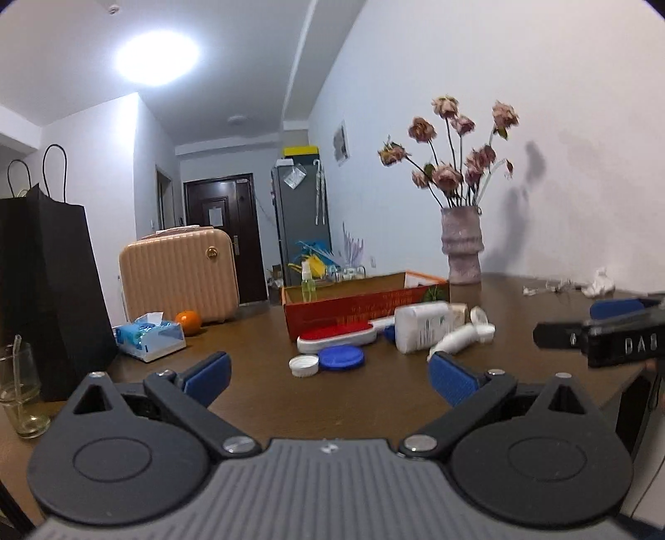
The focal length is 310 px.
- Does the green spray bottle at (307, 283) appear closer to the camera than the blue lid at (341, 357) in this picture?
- Nope.
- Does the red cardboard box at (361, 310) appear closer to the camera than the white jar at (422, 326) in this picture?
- Nope.
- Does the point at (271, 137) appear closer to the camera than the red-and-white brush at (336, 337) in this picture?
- Nope.
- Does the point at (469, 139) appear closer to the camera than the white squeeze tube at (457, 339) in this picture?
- Nope.
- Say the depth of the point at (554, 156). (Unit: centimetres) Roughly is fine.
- 68 cm.
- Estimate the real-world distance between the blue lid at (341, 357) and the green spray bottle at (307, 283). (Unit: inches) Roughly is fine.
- 13 in.
